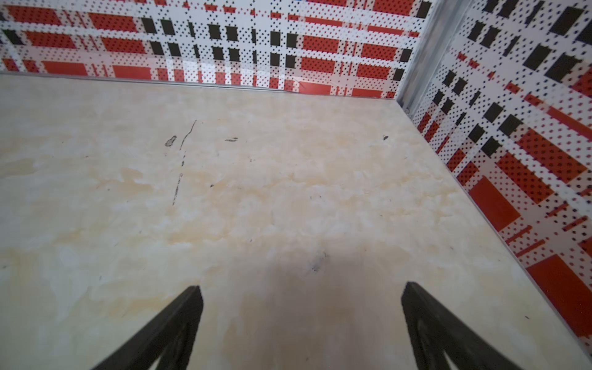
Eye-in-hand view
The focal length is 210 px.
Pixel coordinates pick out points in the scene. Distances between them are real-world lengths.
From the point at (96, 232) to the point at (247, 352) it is 16.4 centimetres.
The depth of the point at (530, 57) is 25.4 centimetres.
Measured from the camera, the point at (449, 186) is 26.8 centimetres away.
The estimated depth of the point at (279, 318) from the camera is 15.5 centimetres.
